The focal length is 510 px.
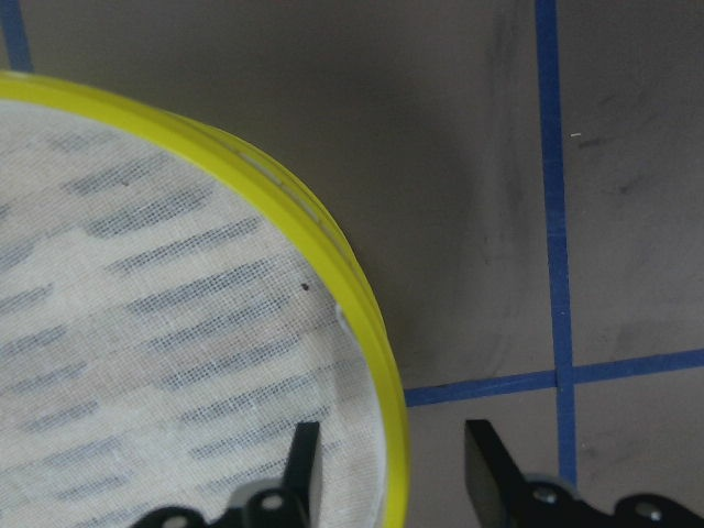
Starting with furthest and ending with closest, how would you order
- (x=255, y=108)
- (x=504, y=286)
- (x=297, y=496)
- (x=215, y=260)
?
(x=504, y=286) > (x=255, y=108) > (x=215, y=260) > (x=297, y=496)

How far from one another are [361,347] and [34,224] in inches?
4.27

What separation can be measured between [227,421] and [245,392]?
0.041ft

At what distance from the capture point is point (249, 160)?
0.132m

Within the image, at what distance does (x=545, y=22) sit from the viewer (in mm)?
236

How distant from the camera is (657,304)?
264 millimetres

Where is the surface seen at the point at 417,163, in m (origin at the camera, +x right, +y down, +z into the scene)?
(0.028, -0.047, 0.245)

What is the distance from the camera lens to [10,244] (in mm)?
158

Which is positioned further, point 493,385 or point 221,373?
point 493,385

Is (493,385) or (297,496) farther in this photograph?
(493,385)

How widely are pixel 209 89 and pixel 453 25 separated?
0.382 feet

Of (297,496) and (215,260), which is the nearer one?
(297,496)

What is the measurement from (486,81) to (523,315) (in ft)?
0.384

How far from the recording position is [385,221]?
0.819 ft

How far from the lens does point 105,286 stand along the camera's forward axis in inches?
6.40

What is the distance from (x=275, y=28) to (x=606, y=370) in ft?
0.784

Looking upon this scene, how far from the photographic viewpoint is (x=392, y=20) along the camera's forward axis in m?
0.233

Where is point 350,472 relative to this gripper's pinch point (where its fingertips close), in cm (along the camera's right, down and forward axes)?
(-1.4, 1.3, 1.5)

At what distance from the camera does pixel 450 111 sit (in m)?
0.242

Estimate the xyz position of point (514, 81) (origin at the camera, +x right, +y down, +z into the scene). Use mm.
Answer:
(74, -85, 240)

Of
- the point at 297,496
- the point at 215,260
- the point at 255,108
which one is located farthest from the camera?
the point at 255,108

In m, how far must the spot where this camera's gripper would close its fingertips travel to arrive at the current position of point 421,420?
0.115

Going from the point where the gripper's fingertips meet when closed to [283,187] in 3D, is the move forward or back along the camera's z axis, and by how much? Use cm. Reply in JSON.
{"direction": "back", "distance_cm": 2.6}

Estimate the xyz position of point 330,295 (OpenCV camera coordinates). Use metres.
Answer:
(-0.009, 0.011, 0.164)

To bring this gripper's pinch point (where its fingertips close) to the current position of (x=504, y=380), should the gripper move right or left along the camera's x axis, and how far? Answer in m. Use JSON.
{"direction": "right", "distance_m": 0.066}

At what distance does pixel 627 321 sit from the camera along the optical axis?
0.265 meters

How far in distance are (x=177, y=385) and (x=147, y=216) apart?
0.187 feet
